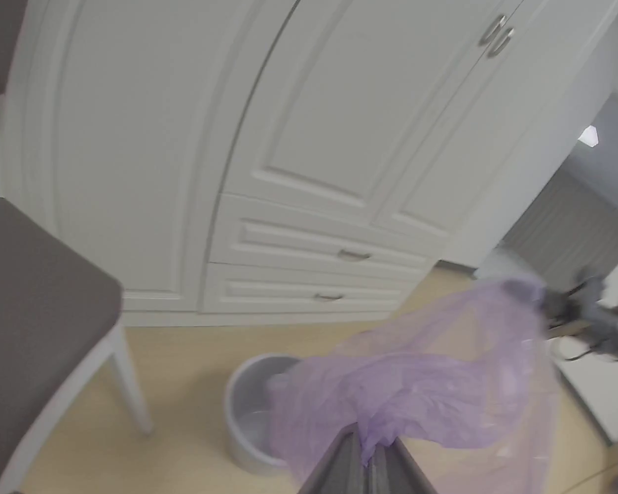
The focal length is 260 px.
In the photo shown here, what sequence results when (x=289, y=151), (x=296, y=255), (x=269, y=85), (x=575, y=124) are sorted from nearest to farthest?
1. (x=269, y=85)
2. (x=289, y=151)
3. (x=296, y=255)
4. (x=575, y=124)

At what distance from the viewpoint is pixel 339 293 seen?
86.1 centimetres

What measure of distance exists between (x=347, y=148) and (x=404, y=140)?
0.145 m

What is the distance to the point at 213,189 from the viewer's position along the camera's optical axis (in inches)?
20.51

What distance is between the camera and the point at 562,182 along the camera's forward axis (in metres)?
3.336

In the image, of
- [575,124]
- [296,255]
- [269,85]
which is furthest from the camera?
[575,124]

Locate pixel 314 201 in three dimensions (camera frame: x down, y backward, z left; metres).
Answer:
(-0.106, -0.612, -0.012)

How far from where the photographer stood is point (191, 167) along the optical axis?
0.480 metres

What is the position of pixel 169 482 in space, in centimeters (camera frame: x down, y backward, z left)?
(46.6, -37.9, 33.1)

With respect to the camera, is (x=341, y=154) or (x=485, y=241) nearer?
(x=341, y=154)

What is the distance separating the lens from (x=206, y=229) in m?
0.569

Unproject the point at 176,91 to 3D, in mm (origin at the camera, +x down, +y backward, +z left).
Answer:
(-260, -391, 227)

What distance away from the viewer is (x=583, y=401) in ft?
3.169

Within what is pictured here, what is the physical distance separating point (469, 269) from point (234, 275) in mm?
2393

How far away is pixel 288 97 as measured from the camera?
1.493 feet

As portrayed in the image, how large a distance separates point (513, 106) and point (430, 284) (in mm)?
1324

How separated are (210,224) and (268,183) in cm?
15.2

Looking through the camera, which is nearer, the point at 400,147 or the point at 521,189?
the point at 400,147

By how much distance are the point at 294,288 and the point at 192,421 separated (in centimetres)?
45.5

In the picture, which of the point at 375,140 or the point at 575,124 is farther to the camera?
the point at 575,124

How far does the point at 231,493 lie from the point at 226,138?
0.720 m

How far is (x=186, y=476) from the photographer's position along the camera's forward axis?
0.401 metres

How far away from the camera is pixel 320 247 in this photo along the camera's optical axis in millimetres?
705
